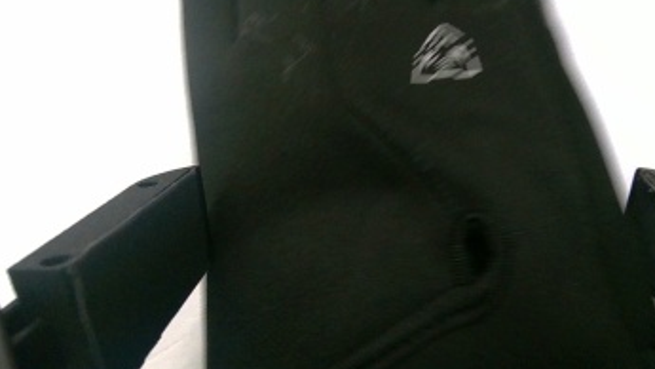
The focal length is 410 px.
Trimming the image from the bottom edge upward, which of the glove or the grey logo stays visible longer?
The grey logo

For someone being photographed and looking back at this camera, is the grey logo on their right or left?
Left

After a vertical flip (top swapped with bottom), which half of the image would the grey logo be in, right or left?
Right

